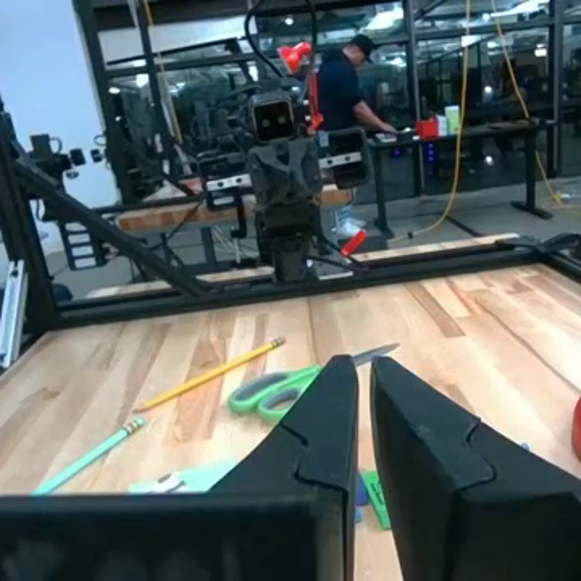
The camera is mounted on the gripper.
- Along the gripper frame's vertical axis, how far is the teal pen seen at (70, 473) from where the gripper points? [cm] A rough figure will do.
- You'd move 23 centimetres down.
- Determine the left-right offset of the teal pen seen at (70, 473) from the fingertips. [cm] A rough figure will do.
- Estimate: 21 centimetres to the left.
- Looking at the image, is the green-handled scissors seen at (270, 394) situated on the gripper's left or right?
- Left.
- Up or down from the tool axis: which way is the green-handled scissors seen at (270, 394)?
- It's down.
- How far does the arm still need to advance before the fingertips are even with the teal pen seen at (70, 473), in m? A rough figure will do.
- 0.24 metres in the pointing direction.
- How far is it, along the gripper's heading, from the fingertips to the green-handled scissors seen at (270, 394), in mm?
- Roughly 320 millimetres ahead of the tips.
